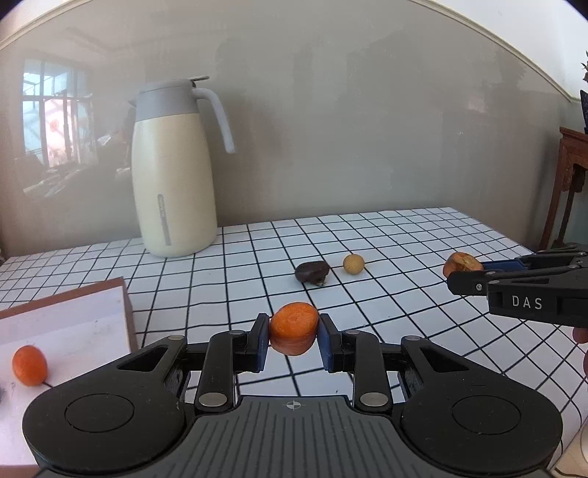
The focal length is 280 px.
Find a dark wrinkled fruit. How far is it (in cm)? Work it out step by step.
Location: (313, 273)
Endpoints: (294, 273), (328, 273)
Apparent size = 328 − 294 = 34 px
Physical size ≈ 4.1 cm
Distance from the camera = focal length × physical size ÷ apparent size = 280 × 4.1 ÷ 34 = 33.8 cm
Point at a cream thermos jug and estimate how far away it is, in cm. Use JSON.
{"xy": [170, 160], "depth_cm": 34.2}
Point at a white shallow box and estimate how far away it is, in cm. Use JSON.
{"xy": [82, 329], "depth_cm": 24.1}
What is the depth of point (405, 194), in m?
0.617
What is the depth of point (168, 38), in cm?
35.5
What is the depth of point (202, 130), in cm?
37.4
